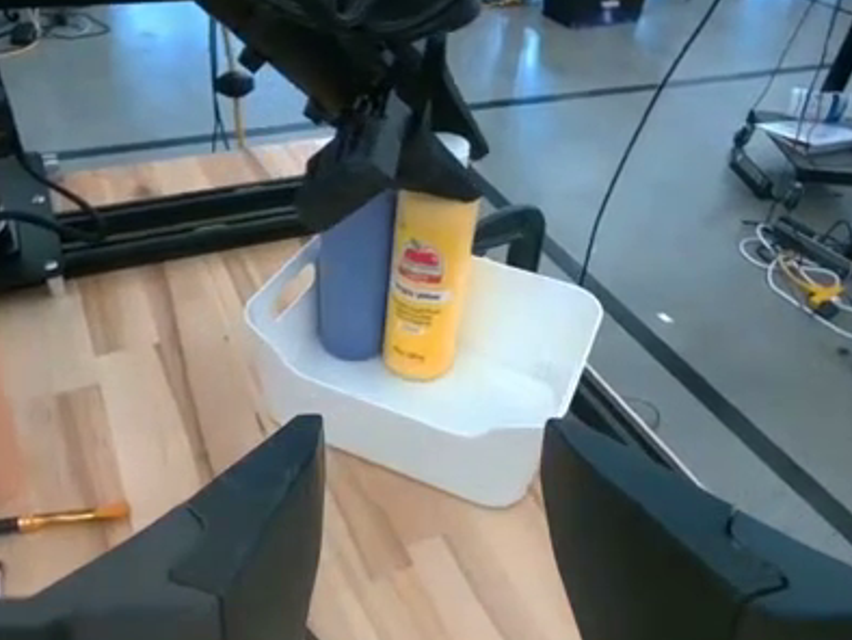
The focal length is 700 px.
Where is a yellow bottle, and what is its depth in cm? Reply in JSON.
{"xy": [429, 284], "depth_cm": 42.7}
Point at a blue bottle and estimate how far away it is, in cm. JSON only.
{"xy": [351, 282], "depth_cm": 44.2}
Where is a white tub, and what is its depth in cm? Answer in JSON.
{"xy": [429, 392], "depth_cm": 48.6}
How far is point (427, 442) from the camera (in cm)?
39.8
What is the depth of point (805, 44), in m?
3.96
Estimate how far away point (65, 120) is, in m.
2.78
